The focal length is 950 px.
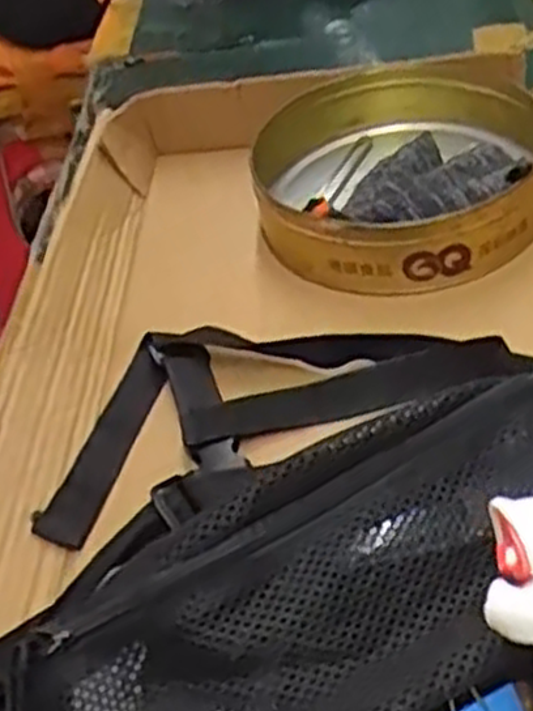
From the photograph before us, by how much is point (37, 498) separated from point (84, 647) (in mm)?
117

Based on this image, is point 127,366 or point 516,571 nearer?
point 516,571

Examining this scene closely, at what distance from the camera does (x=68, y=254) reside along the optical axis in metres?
0.602

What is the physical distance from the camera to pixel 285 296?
58.8 cm

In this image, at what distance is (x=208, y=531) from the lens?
0.368 m

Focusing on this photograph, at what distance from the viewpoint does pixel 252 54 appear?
840 millimetres

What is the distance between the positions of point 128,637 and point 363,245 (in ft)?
0.887

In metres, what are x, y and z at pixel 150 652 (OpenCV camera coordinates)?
(-0.043, 0.110, 0.356)

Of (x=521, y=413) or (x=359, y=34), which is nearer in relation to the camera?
(x=521, y=413)

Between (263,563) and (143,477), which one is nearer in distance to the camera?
(263,563)

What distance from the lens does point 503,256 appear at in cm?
55.4

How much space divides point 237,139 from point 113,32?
27.6 centimetres

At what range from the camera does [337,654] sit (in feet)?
1.161

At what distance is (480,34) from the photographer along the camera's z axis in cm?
79.6

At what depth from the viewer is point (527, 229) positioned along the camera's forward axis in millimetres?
558

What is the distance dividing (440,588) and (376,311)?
0.745ft

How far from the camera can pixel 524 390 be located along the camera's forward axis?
381 millimetres

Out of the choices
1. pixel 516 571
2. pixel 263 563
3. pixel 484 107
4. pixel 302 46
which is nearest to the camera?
pixel 516 571

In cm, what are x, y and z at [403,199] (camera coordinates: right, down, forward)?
(8.3, -9.5, 57.0)

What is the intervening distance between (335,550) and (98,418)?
192 millimetres

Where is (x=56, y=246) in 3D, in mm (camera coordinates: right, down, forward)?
(-133, -70, 612)

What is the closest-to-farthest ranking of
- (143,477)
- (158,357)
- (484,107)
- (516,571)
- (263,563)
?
(516,571)
(263,563)
(143,477)
(158,357)
(484,107)
